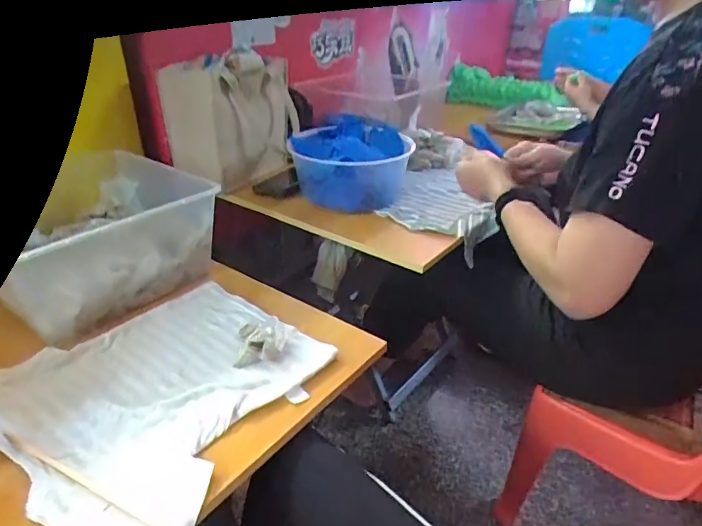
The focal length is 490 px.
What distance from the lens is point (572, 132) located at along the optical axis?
143.2 cm

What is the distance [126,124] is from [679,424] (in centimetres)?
108.6

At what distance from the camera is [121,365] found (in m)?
0.583

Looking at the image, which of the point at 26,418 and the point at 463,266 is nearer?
the point at 26,418

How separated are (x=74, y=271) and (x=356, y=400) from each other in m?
0.733

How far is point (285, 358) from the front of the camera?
0.586 meters

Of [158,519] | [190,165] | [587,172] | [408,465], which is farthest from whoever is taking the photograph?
[408,465]

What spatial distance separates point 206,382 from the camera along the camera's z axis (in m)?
0.550

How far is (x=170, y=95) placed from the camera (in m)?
0.893

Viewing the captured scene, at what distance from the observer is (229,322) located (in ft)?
2.158

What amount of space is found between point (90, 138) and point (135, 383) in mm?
620

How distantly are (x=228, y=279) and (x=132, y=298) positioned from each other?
0.137 metres

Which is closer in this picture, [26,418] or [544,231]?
[26,418]

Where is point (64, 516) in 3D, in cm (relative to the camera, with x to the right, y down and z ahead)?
(-24.4, 21.6, 41.4)

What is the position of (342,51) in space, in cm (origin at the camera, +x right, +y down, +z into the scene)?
(-2.4, -58.6, 134.5)

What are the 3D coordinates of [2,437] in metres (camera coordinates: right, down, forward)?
(-0.341, 0.172, 0.477)

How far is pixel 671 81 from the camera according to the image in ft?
1.580

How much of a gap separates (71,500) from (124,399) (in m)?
0.121

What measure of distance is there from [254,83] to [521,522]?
0.992 meters

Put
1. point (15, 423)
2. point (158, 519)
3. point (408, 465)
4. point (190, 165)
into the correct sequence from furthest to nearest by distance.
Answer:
point (408, 465)
point (190, 165)
point (15, 423)
point (158, 519)

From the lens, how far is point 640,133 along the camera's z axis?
1.630ft

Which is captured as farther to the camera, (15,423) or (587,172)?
(587,172)

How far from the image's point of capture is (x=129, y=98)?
0.927m
